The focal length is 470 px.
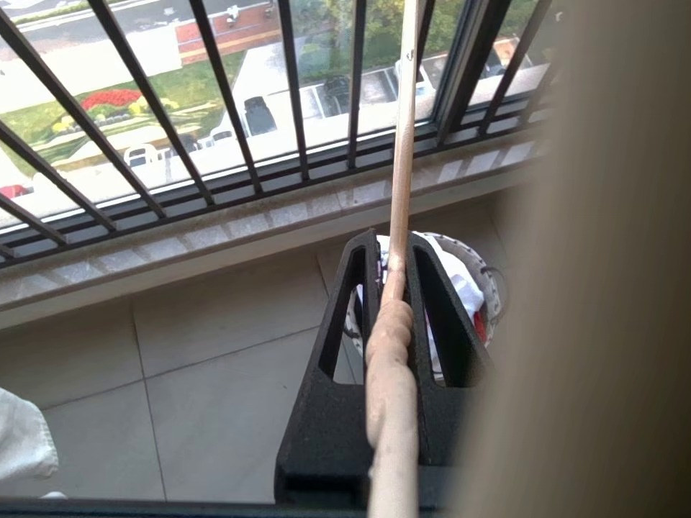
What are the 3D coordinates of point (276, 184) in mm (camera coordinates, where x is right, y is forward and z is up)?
(-189, 1273, 202)

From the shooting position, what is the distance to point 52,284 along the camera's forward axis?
1211mm

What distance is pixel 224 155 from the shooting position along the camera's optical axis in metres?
1.143

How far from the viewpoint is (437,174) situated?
1340 mm

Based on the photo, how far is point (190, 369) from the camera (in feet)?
4.510

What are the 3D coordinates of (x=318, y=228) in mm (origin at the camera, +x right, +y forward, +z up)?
(-81, 1392, 91)

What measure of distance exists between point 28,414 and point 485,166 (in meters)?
1.248

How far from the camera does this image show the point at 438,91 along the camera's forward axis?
116.4cm

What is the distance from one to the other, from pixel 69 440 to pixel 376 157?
1.161m

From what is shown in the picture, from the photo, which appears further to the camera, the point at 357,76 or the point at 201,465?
the point at 201,465

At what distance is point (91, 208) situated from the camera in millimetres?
1121

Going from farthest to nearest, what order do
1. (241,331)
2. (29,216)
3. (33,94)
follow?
(241,331)
(29,216)
(33,94)

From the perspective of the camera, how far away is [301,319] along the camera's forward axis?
144.6 cm

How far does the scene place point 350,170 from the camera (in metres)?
1.274

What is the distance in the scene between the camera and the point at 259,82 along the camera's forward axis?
94.9 centimetres

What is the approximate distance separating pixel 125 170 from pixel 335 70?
512 millimetres

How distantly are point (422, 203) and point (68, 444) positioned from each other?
123.0 centimetres

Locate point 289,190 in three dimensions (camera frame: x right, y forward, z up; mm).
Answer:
(-153, 1278, 187)

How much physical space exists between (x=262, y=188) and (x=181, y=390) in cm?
63.6

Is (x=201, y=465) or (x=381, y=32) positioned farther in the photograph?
(x=201, y=465)

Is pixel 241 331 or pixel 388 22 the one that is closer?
pixel 388 22

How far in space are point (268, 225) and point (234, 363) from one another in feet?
1.414

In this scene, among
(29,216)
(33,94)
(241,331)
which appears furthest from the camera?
(241,331)
